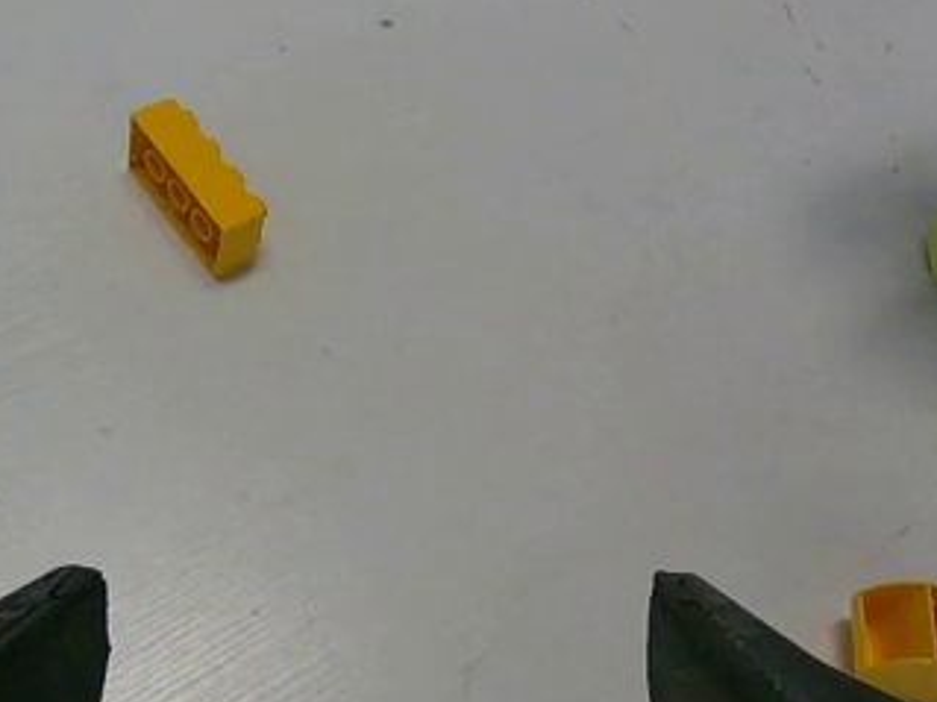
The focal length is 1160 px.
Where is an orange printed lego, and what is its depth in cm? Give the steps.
Location: (177, 163)
Endpoints: (136, 112), (254, 259)
Apparent span = sqrt((254 - 136)**2 + (259 - 112)**2) = 189 px
Actual span ~ 7.1 cm
Distance = focal length * actual span / apparent span = 1160 * 7.1 / 189 = 43.6 cm
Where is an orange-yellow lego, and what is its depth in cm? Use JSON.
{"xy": [926, 644], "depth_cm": 41.0}
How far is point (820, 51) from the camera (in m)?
0.613
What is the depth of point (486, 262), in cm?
49.0
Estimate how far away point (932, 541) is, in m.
0.482
